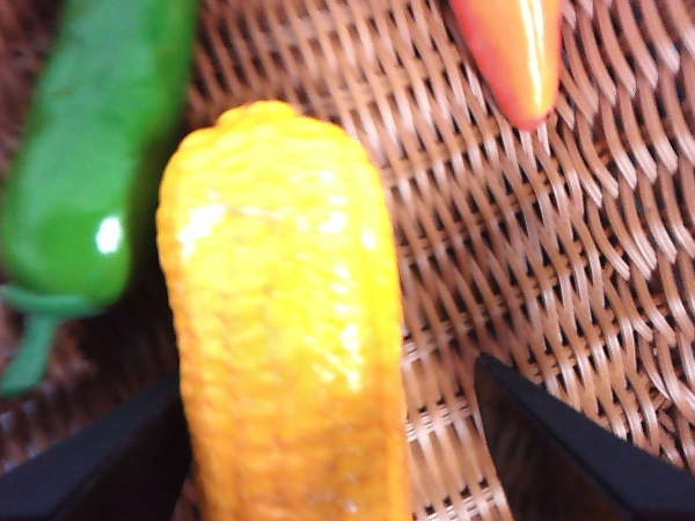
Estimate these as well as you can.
(1) Suppose the yellow ridged corn at <282, 336> slid a tiny bit left within the picture. Would its on-screen distance from the green pepper at <92, 162> grow?
Solution: no
(2) If the yellow ridged corn at <282, 336> were pushed toward the left edge of the photo, would it get horizontally farther from the green pepper at <92, 162>?
Solution: no
